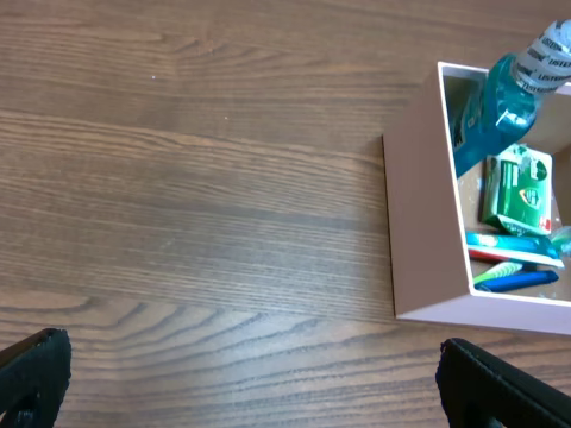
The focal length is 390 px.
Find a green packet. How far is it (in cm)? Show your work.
Pixel: (519, 170)
Edge pixels: (485, 188), (550, 190)
Span in pixels = √((550 - 485)² + (190 - 188)²) = 65 px
True span ≈ 5.7 cm
Distance from the camera = focal length · true span / span in pixels = 390 · 5.7 / 65 = 34.2 cm
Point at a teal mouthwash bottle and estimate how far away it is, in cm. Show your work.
Pixel: (495, 119)
Edge pixels: (490, 72), (536, 114)
Span in pixels = √((536 - 490)² + (114 - 72)²) = 62 px
True span ≈ 4.2 cm
Distance from the camera = focal length · true span / span in pixels = 390 · 4.2 / 62 = 26.4 cm
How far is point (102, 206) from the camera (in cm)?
32.9
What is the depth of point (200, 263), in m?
0.32
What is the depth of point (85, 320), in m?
0.29
